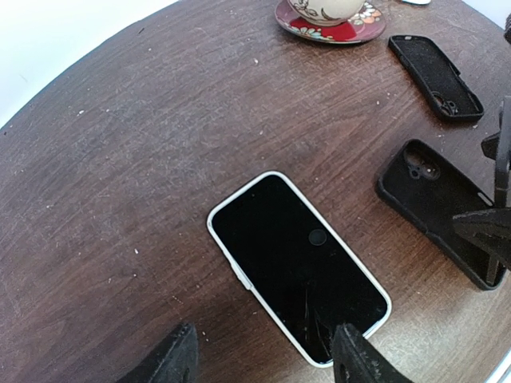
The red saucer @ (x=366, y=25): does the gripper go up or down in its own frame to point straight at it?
up
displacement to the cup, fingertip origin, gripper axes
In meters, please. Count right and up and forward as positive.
(+0.067, +0.184, +0.277)
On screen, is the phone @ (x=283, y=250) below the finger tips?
no
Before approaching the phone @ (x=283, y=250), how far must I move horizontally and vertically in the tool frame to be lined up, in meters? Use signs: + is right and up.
(+0.013, -0.030)
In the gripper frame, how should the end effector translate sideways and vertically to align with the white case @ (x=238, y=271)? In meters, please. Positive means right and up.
(-0.020, -0.043)
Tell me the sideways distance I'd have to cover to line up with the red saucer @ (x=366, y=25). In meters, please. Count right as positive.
+0.139
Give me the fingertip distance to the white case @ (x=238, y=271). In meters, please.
0.104
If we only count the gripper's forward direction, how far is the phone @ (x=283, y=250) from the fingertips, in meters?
0.102
